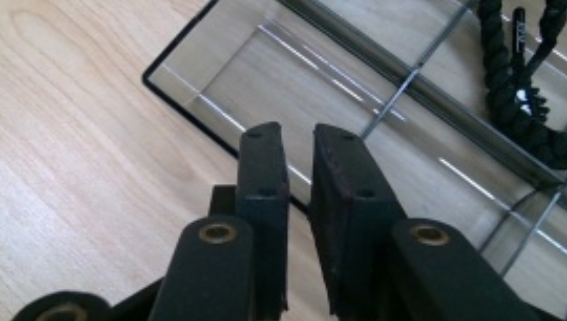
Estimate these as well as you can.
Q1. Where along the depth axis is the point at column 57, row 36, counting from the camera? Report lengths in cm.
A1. 18.0 cm.

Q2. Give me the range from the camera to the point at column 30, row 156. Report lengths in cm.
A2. 17.1 cm.

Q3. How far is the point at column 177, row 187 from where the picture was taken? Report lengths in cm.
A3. 17.1 cm.

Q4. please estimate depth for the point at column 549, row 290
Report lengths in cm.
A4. 16.8 cm.

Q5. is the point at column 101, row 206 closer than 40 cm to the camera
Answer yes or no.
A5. Yes.

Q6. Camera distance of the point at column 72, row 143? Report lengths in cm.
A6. 17.3 cm.

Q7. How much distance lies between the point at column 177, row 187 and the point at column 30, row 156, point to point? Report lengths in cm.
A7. 5.9 cm.

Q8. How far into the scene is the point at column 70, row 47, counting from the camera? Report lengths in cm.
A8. 17.9 cm.

